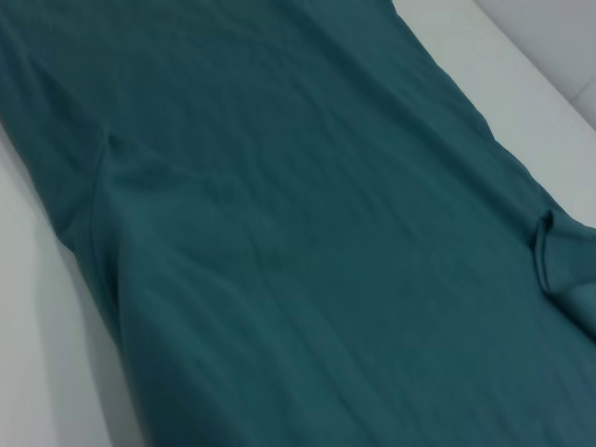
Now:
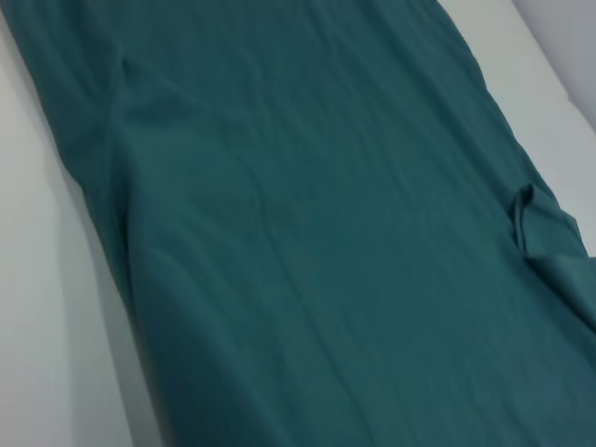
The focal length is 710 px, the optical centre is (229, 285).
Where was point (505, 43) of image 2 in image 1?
[584, 161]
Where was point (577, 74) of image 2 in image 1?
out of view
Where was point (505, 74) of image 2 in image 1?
[592, 196]
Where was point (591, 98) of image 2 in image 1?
out of view
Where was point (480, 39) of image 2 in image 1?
[558, 163]
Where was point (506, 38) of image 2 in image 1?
[583, 154]
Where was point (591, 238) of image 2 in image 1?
out of view
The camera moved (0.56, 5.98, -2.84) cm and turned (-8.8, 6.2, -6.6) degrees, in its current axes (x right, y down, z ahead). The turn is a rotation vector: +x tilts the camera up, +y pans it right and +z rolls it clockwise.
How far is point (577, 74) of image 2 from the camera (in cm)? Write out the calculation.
In image 1: out of view, so can't triangulate
Depth by eye: about 93.1 cm
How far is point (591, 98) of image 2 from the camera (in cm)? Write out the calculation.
In image 1: out of view, so can't triangulate
Depth by eye: about 91.9 cm
